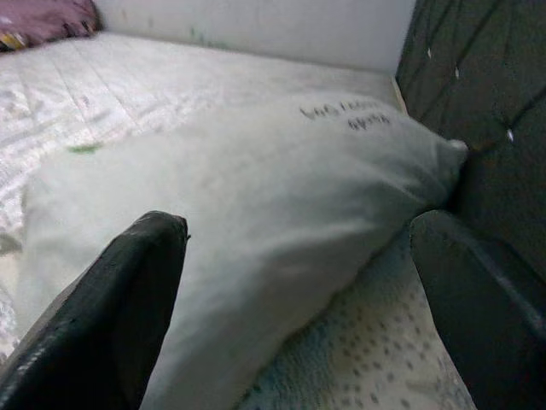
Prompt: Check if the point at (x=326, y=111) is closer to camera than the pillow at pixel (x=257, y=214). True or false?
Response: false

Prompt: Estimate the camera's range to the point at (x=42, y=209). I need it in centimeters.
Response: 32.6 centimeters

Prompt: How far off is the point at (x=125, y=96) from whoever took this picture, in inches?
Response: 34.1 inches

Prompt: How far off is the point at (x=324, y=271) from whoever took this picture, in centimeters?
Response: 31.6 centimeters

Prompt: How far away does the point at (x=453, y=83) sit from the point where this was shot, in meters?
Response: 0.642 meters

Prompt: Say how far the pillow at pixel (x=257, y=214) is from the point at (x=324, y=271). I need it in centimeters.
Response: 8.2 centimeters

